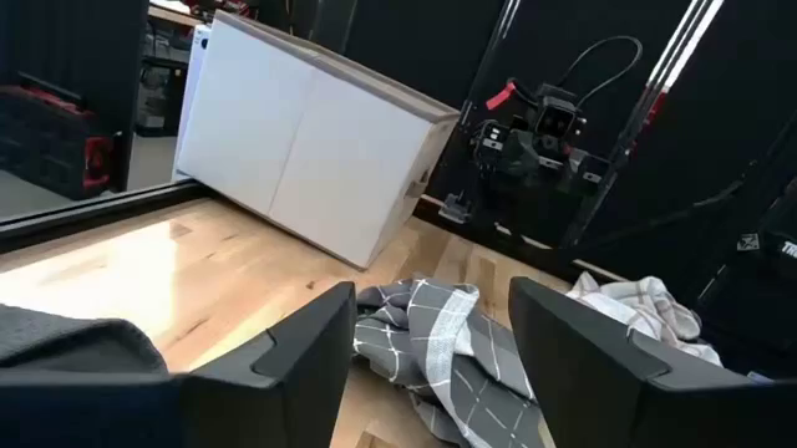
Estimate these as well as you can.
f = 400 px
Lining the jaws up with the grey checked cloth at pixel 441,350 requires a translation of 1.8 cm to the right and 12.5 cm down.
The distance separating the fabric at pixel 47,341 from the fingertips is 25.5 cm.
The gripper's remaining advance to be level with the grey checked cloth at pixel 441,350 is 14.4 cm.
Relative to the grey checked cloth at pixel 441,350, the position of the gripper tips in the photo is higher.
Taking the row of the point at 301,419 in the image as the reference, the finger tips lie above it.
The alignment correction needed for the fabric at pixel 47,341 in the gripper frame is 21.8 cm to the left and 8.7 cm down.
